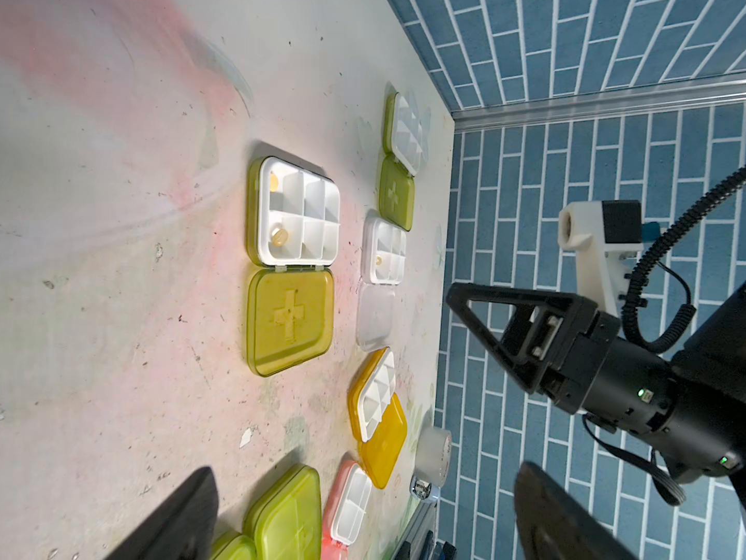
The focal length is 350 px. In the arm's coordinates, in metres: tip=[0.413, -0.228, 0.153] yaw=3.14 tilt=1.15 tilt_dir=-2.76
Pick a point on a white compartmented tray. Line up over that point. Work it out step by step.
White compartmented tray: at (299, 196)
Spot straight below the gripper: (86, 378)
Offset right in the image ~ 0.134 m
Offset up in the image ~ 0.083 m
Image right, in the arm's axes = (cos(yaw), sin(yaw)) = (cos(3.14), sin(3.14)) = (-1.000, 0.002)
Image up, in the arm's axes = (-sin(yaw), cos(yaw)) = (-0.002, -1.000)
Move = offset right * image right + offset up * image up = 0.134 * (-1.000, 0.002) + 0.083 * (-0.002, -1.000) = (-0.134, -0.083) m
Goal = tip + move = (0.413, -0.228) + (-0.134, -0.083) = (0.279, -0.311) m
Length of the move = sqrt((-0.134)**2 + (-0.083)**2) = 0.158 m
Lined up to begin with (within 0.02 m)? 0.158 >= 0.02, so no
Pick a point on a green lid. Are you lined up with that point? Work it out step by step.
Green lid: at (396, 200)
Spot straight below the gripper: (86, 378)
Offset right in the image ~ 0.336 m
Offset up in the image ~ 0.093 m
Image right, in the arm's axes = (cos(yaw), sin(yaw)) = (cos(3.14), sin(3.14)) = (-1.000, 0.002)
Image up, in the arm's axes = (-sin(yaw), cos(yaw)) = (-0.002, -1.000)
Move = offset right * image right + offset up * image up = 0.336 * (-1.000, 0.002) + 0.093 * (-0.002, -1.000) = (-0.336, -0.092) m
Goal = tip + move = (0.413, -0.228) + (-0.336, -0.092) = (0.077, -0.320) m
Length of the move = sqrt((-0.336)**2 + (-0.092)**2) = 0.348 m
Lined up (within 0.02 m)? 0.348 >= 0.02, so no
